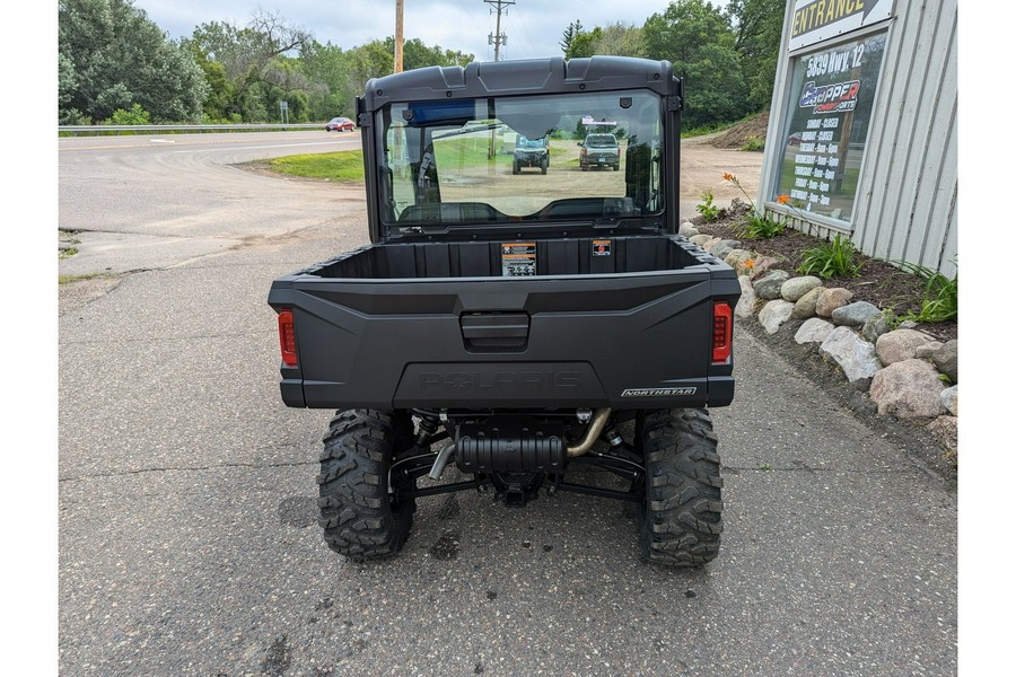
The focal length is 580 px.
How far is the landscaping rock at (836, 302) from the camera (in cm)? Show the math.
Endpoints: (816, 314), (847, 289)
Real size: about 32.7 cm
Apparent size = sqrt((847 - 816)^2 + (314 - 289)^2) = 40 px
Distance = focal length * real size / apparent size = 580 * 32.7 / 40 = 474.1 cm
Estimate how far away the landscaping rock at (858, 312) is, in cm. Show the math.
Endpoints: (834, 323), (877, 307)
Real size: about 35.3 cm
Apparent size = sqrt((877 - 834)^2 + (323 - 307)^2) = 46 px
Distance = focal length * real size / apparent size = 580 * 35.3 / 46 = 445.1 cm
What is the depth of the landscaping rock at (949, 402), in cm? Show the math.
Endpoints: (954, 385), (954, 416)
Real size: about 18.4 cm
Apparent size = 416 - 385 = 31 px
Distance = focal length * real size / apparent size = 580 * 18.4 / 31 = 344.3 cm
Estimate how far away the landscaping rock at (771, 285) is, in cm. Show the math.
Endpoints: (755, 295), (790, 276)
Real size: about 39.0 cm
Apparent size = sqrt((790 - 755)^2 + (295 - 276)^2) = 40 px
Distance = focal length * real size / apparent size = 580 * 39.0 / 40 = 565.5 cm
